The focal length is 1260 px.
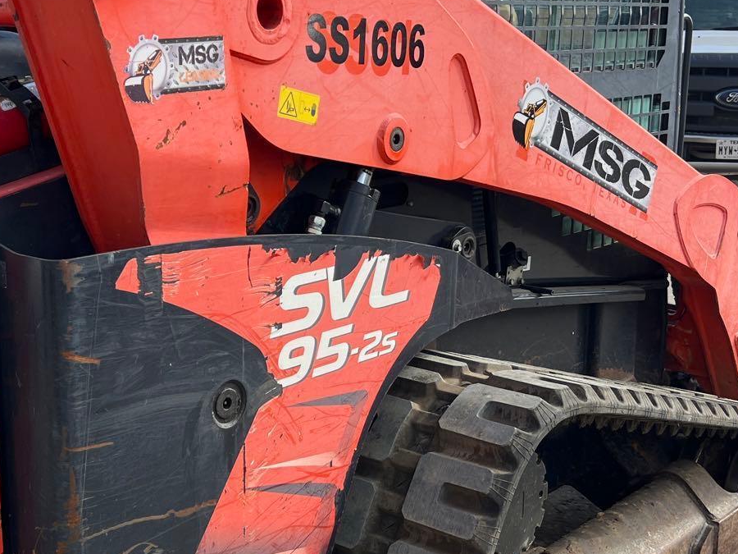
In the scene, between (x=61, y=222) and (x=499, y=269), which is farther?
(x=499, y=269)

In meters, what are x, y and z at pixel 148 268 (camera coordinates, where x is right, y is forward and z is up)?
(-0.37, 2.09, 0.01)

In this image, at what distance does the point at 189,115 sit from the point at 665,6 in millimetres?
2474

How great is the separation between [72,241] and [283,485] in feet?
2.03

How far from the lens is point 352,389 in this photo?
2.56 meters

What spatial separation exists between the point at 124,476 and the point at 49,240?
1.52 feet

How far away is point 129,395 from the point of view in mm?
2112

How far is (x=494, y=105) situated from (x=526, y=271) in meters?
0.78

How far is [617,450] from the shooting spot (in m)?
3.85

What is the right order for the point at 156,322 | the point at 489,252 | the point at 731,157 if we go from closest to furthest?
the point at 156,322 < the point at 489,252 < the point at 731,157

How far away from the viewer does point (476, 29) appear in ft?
9.33

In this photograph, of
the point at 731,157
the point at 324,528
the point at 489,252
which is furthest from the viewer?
the point at 731,157

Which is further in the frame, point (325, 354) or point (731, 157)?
point (731, 157)

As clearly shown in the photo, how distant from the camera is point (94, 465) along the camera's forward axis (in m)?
2.09

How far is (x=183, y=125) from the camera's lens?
7.03ft

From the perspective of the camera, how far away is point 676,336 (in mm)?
4263

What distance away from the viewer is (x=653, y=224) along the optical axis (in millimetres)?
3598

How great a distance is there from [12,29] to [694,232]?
2036mm

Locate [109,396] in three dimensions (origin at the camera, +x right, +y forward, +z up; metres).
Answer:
(-0.43, 2.09, -0.20)

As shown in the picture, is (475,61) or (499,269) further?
(499,269)

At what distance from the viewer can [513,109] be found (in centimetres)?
297

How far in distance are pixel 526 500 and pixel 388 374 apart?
45cm

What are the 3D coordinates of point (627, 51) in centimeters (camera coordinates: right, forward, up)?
(81, 403, 71)
